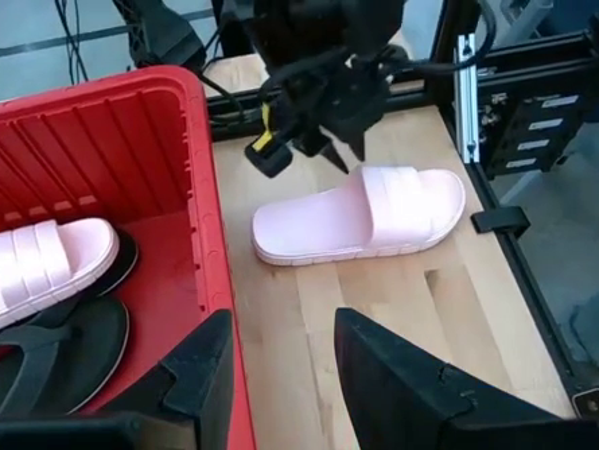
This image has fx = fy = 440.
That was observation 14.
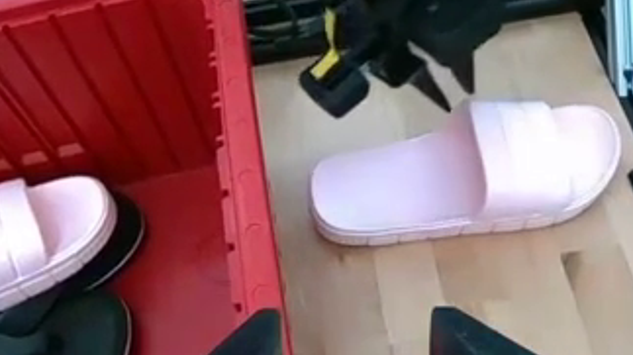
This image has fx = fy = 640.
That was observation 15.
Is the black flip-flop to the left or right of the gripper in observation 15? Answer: left
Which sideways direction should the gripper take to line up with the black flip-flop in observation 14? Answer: left
